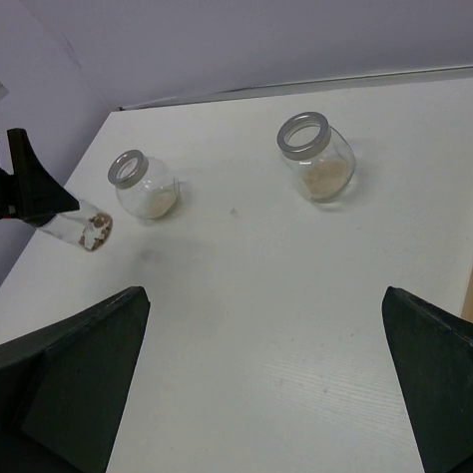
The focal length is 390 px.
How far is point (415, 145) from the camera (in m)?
0.541
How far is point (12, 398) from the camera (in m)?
0.073
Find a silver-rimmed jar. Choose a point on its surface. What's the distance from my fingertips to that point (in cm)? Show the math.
Where the fingertips would meet: pixel (263, 293), depth ≈ 14.9 cm
Silver-rimmed jar: pixel (143, 186), depth ≈ 61.6 cm
Ahead = object depth - fingertip depth = 61.6 - 14.9 = 46.7 cm
Right of the fingertips ≈ -18.8 cm
Down from the fingertips ≈ -10.2 cm
Total distance = sqrt(ahead^2 + right^2 + down^2) = sqrt(46.7^2 + (-18.8)^2 + (-10.2)^2) = 51.4 cm
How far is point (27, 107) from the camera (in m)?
0.822
